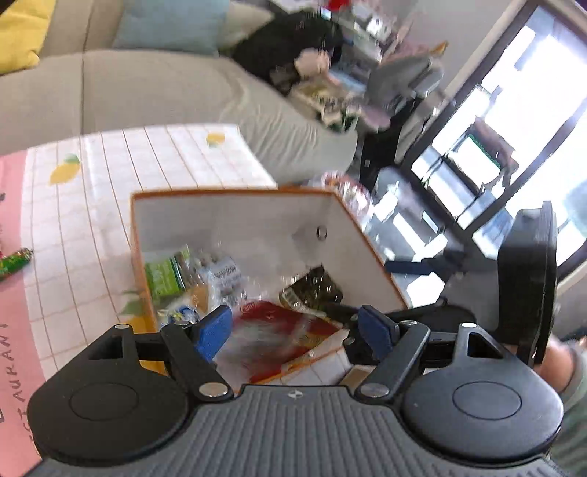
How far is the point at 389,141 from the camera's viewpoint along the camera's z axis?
1175mm

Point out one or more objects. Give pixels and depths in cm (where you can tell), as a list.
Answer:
- green pack (163, 273): 28.5 cm
- dark green bag (312, 290): 35.4 cm
- checked tablecloth (92, 206): 32.4 cm
- red snack bag (279, 330)
- grey sofa (165, 92): 57.7 cm
- orange-rimmed white box (206, 193): 29.5 cm

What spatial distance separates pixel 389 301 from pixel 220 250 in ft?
0.821

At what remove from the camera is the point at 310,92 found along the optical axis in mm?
941

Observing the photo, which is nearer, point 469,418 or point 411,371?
point 469,418

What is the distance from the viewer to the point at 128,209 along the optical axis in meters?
0.355

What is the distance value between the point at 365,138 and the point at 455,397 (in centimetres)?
131.1

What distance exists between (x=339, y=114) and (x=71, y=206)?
92.6cm

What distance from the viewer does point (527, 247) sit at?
0.094m

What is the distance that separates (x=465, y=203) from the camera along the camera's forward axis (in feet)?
5.929

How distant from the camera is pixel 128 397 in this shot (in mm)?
50

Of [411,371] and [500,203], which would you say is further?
[500,203]

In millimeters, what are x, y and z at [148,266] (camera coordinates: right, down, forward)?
(-172, 25, 288)

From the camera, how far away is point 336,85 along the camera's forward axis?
0.932 meters

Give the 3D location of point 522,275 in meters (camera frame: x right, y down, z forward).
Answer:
(0.109, 0.015, 0.097)

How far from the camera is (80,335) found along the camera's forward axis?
22.6 cm

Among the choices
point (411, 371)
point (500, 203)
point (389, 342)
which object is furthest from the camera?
point (500, 203)

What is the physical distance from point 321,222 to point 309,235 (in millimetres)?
37
